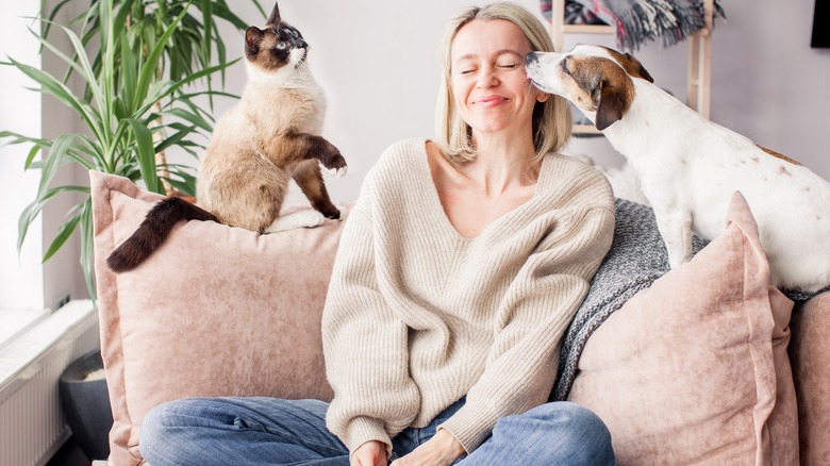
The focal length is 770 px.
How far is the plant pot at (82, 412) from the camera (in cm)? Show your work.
Edge pixels: (81, 355), (99, 459)
True span ≈ 27.8 cm
Span in pixels = √((99 - 81)² + (459 - 355)²) = 106 px
Distance = focal length × true span / span in pixels = 770 × 27.8 / 106 = 201.9 cm
